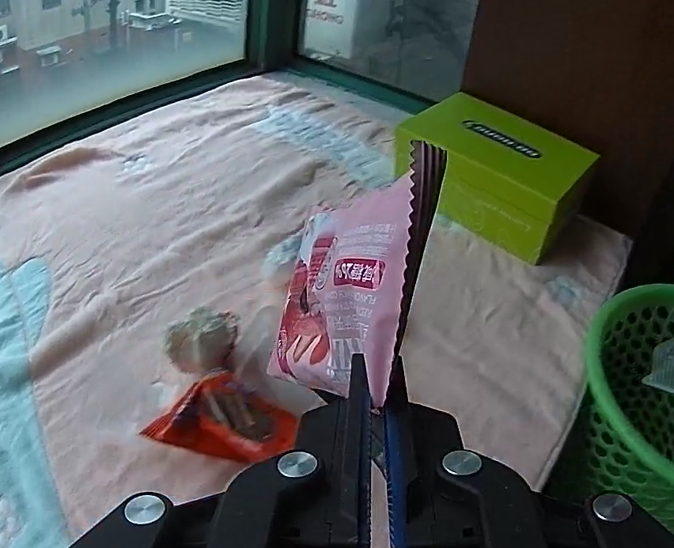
As seen in the photo, which lies farther from the camera: the spot at pixel column 165, row 248 or the spot at pixel column 419, row 221?
[1] the spot at pixel column 165, row 248
[2] the spot at pixel column 419, row 221
[1]
As seen in the photo, which lies farther from the camera: the spot at pixel column 263, row 384 or the spot at pixel column 111, row 192?
[1] the spot at pixel column 263, row 384
[2] the spot at pixel column 111, row 192
[2]
As seen in the photo, which lies farther from the camera: the spot at pixel column 334, row 539 or the spot at pixel column 25, row 467?
[1] the spot at pixel column 25, row 467
[2] the spot at pixel column 334, row 539
[1]
What is the depth value of the spot at pixel column 55, row 402?
[1] 68.0 cm
[2] 33.0 cm
[2]
How distant is the spot at pixel column 334, row 539 from the spot at pixel column 165, row 248?
[1] 72.1 cm
[2] 44.9 cm
[3] 116.0 cm
[2]
Roughly how far is the spot at pixel column 55, row 402 from the spot at pixel column 263, row 384 in the actual scene?
[1] 52.1 cm
[2] 17.6 cm
[3] 30.2 cm
[2]
Calculate the distance from the spot at pixel column 419, row 221 to the spot at pixel column 25, row 467.
[1] 14.9 cm
[2] 34.1 cm
[3] 22.5 cm
[2]
